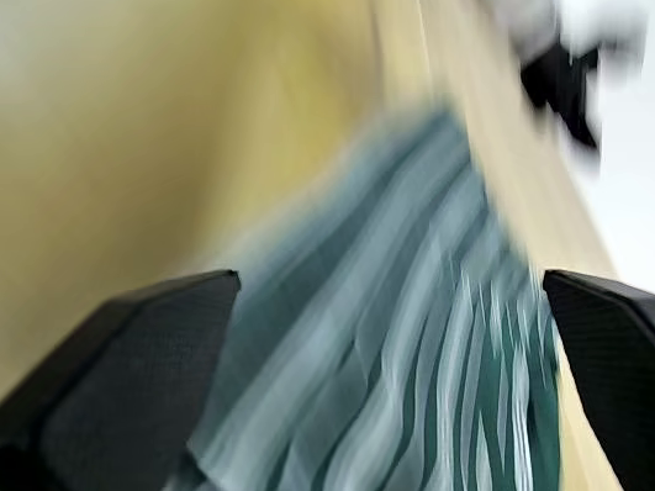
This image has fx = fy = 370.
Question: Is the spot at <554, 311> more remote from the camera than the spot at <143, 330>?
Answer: yep

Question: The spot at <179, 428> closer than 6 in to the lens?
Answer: yep

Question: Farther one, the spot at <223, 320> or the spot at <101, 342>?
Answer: the spot at <223, 320>

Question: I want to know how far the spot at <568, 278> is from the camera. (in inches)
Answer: 3.3 in

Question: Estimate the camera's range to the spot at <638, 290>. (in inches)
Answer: 2.6 in

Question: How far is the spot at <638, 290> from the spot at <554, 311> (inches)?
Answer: 0.9 in

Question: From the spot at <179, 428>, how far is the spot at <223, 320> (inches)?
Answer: 1.0 in

